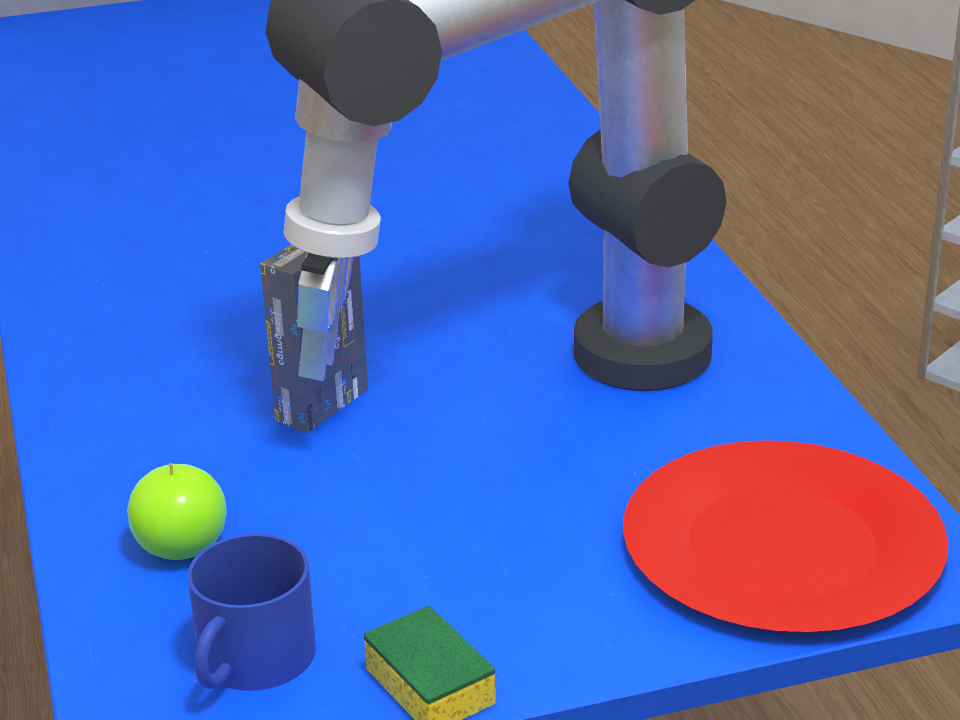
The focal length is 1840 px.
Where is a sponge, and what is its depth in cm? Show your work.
Pixel: (429, 667)
Edge pixels: (386, 624), (474, 713)
Span in pixels = √((474 - 386)² + (713 - 624)²) = 125 px
True span ≈ 9.8 cm
Depth = focal length × true span / span in pixels = 1840 × 9.8 / 125 = 144.3 cm
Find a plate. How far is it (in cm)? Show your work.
Pixel: (785, 536)
Edge pixels: (623, 527), (947, 544)
Span in pixels = √((947 - 623)² + (544 - 527)²) = 324 px
True span ≈ 26.5 cm
Depth = focal length × true span / span in pixels = 1840 × 26.5 / 324 = 150.5 cm
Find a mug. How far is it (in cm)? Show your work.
Pixel: (253, 631)
Edge pixels: (245, 534), (257, 689)
Span in pixels = √((257 - 245)² + (689 - 534)²) = 155 px
True span ≈ 12.1 cm
Depth = focal length × true span / span in pixels = 1840 × 12.1 / 155 = 143.6 cm
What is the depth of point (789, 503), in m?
1.58
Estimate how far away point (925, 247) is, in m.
3.63
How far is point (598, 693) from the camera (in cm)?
138.0
